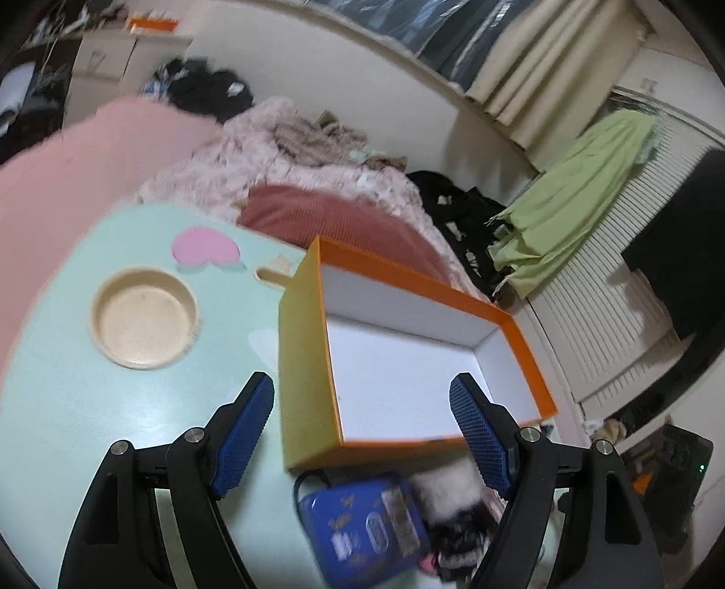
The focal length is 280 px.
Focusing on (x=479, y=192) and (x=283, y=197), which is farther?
(x=479, y=192)

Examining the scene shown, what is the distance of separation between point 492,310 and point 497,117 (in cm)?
112.4

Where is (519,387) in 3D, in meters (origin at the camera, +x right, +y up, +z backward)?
(0.163, -0.095, -0.250)

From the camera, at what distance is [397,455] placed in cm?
13.0

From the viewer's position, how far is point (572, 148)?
2.758ft

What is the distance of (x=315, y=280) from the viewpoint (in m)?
0.145

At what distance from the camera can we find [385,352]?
0.235m

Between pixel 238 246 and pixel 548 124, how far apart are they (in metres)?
1.521

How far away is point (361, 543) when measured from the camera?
0.099 m

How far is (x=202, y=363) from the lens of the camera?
0.145m

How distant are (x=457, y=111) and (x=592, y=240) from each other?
80.9 centimetres

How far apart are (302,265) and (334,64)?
1.189m

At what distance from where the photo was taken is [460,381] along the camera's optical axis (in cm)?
10.0

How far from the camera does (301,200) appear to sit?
334 mm

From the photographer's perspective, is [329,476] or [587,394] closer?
[329,476]

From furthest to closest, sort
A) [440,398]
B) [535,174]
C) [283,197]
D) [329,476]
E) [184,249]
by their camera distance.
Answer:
1. [535,174]
2. [283,197]
3. [440,398]
4. [184,249]
5. [329,476]

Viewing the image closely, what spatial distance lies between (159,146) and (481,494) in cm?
88.4

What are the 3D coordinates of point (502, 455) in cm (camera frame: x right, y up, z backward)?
(4.0, -4.5, -6.3)

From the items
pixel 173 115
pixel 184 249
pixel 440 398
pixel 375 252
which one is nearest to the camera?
pixel 184 249

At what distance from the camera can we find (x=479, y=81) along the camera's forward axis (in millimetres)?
837

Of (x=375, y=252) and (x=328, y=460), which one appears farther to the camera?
(x=375, y=252)

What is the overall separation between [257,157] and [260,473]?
0.758m

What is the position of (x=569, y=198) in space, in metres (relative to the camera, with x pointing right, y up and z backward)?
(0.795, 0.376, -0.833)
